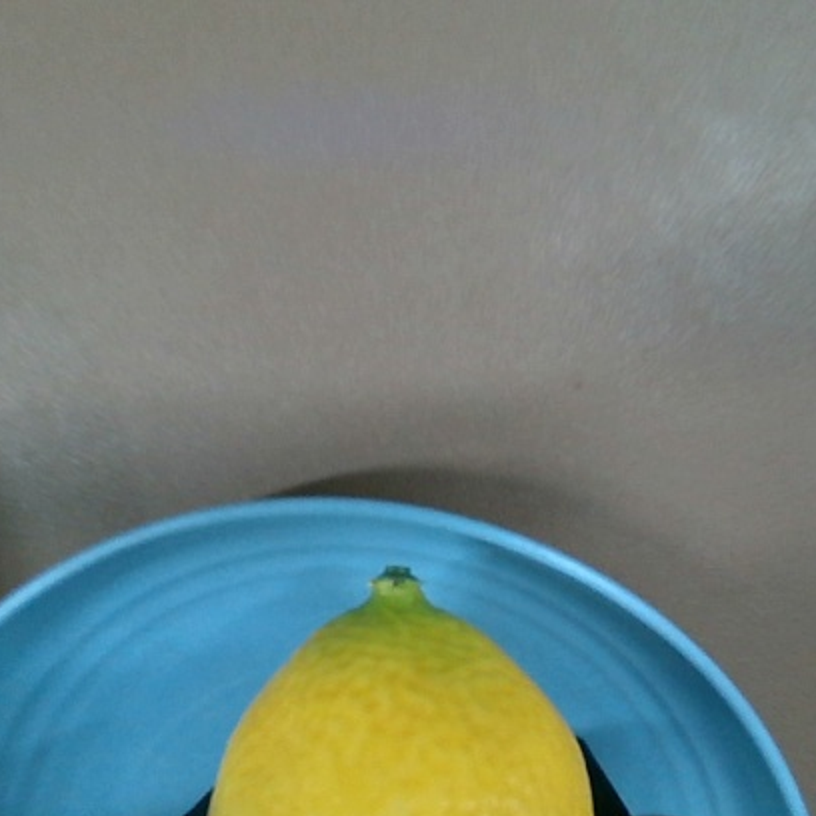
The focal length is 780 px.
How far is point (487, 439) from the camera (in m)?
0.163
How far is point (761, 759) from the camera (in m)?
0.146
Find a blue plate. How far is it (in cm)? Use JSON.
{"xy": [67, 681], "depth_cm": 15.6}
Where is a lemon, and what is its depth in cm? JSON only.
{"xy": [401, 771], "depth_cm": 10.8}
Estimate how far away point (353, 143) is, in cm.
15.3
